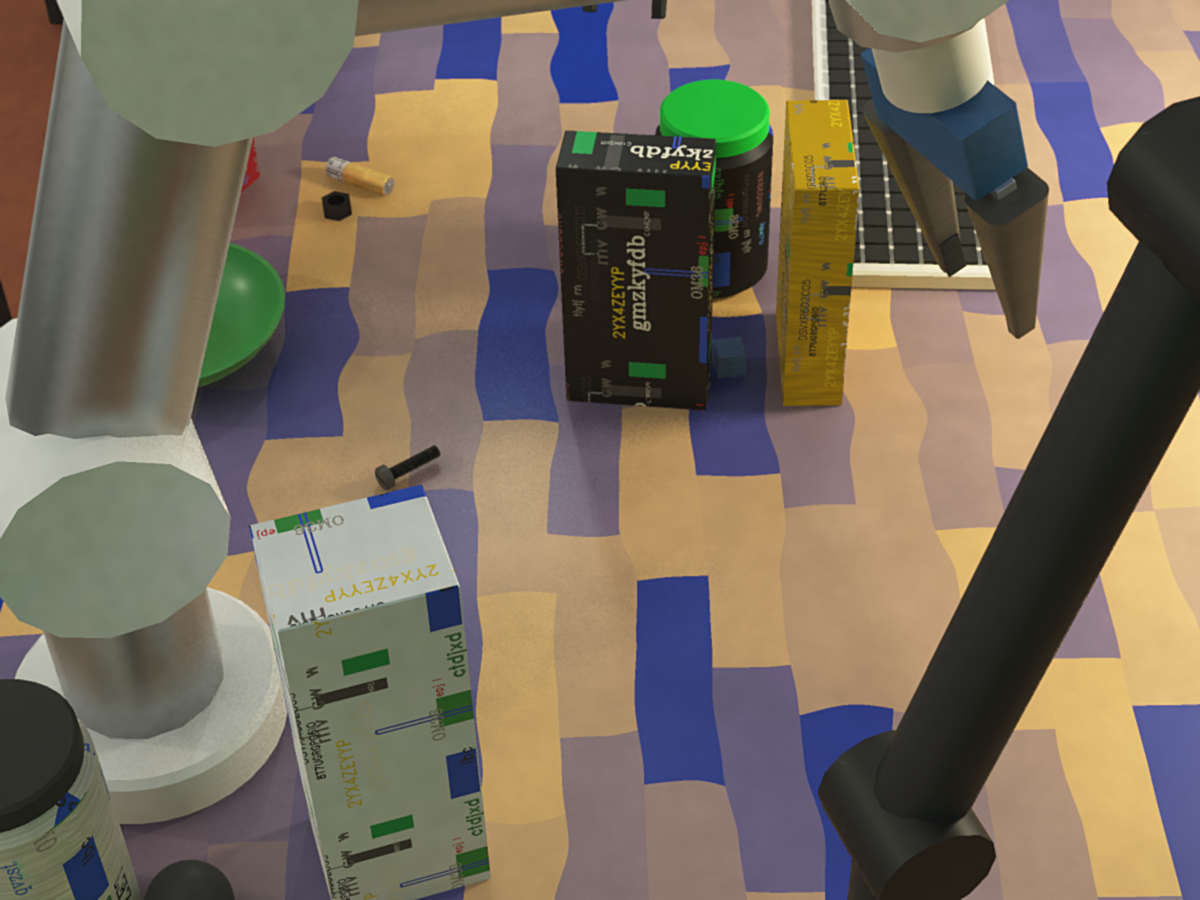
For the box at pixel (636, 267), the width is 0.1 m.
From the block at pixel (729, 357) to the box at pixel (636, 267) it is 0.1 m.
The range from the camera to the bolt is 1.2 m.
